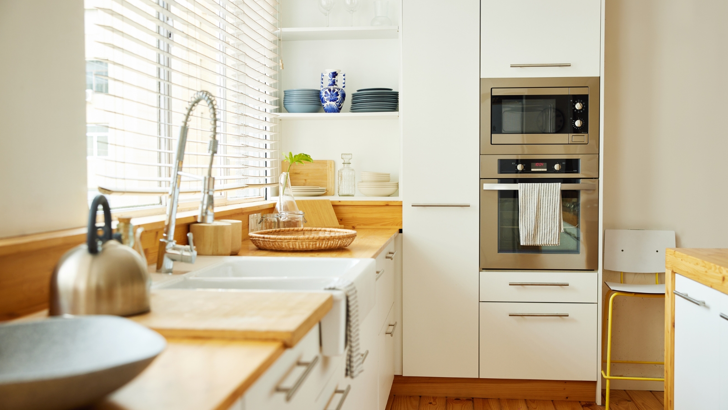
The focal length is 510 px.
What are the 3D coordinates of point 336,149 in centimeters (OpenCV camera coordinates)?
(-17, -34, 313)

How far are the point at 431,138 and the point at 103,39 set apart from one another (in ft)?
5.03

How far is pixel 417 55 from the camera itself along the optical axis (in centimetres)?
257

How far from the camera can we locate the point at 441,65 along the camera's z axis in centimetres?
256

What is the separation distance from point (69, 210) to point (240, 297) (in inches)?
20.7

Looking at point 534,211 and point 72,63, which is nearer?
point 72,63

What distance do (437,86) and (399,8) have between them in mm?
477

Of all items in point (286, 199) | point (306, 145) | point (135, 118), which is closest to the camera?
point (135, 118)

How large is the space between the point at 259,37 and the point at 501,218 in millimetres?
1630

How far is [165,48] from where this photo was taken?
1.89 m

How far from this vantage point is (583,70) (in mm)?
2492

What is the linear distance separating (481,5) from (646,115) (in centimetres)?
110

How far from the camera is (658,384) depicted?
2861mm

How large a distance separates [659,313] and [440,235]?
1.37 metres

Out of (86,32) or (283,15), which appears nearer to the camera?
(86,32)

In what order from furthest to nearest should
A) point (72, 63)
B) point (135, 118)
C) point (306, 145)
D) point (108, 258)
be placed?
point (306, 145)
point (135, 118)
point (72, 63)
point (108, 258)

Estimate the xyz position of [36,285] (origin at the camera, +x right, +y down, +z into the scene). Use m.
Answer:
(-0.67, 0.17, 1.06)

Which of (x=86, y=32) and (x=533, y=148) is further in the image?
(x=533, y=148)

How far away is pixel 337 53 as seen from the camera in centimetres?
312

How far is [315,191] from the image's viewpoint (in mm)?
2914

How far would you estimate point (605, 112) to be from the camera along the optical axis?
2807 millimetres

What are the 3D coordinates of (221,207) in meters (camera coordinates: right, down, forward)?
(-0.63, 0.01, 2.28)

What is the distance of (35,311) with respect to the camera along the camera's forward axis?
102 centimetres
